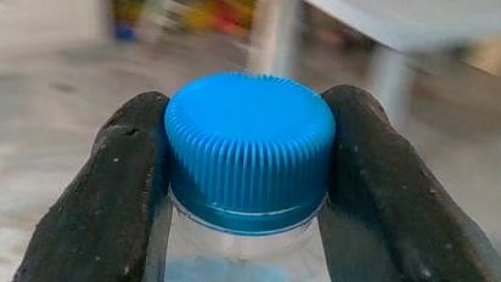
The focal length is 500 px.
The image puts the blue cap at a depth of 7.8cm.
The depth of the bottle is 7.8cm.
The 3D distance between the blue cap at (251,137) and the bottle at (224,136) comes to 0.4cm.
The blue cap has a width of 2.6cm.
